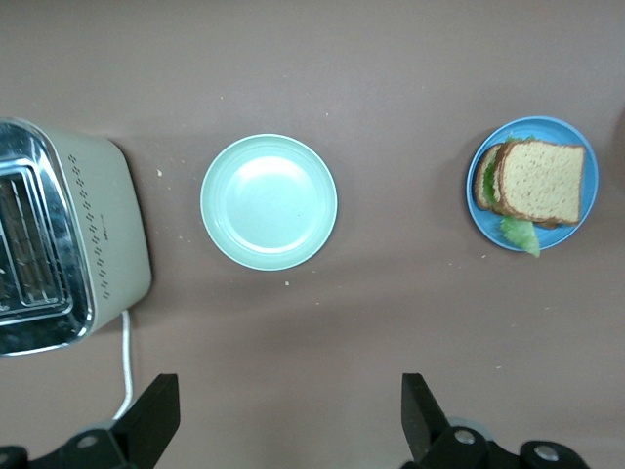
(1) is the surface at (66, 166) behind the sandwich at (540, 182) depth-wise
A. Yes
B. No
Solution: B
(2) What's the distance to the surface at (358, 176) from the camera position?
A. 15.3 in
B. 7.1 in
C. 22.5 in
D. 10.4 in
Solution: C
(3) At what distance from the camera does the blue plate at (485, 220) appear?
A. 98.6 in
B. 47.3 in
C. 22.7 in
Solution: C
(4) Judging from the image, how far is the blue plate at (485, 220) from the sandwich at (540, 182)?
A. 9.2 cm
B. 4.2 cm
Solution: A
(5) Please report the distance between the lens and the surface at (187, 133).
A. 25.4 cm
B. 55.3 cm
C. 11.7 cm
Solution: B
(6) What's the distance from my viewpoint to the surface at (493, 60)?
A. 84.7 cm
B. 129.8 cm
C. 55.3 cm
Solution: C
